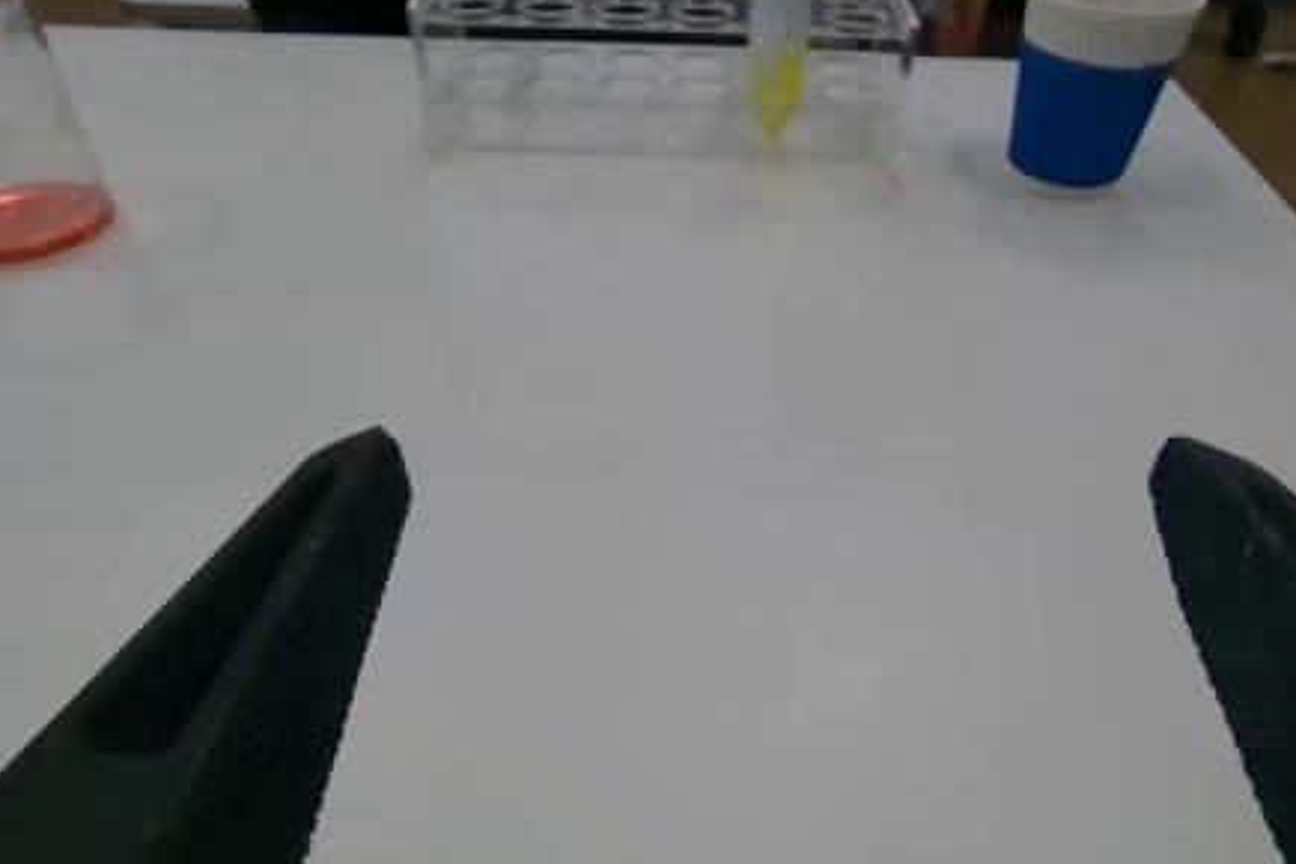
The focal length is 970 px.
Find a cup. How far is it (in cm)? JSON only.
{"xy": [1109, 10], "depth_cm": 41.4}
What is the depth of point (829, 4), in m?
0.507
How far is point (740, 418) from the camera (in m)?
0.351
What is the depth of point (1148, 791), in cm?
24.9
